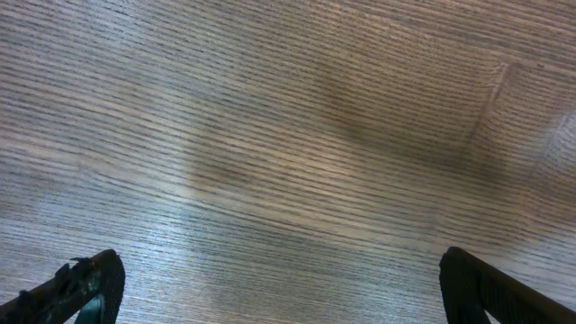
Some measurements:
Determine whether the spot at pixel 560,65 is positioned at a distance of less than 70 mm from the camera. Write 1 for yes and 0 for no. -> 0
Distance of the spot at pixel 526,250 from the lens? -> Around 149 mm.
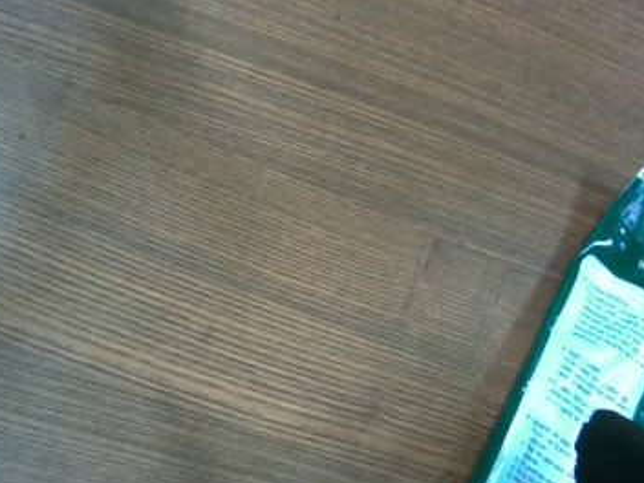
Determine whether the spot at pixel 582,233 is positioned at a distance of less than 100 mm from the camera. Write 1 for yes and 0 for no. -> 0
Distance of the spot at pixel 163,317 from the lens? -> Around 229 mm.
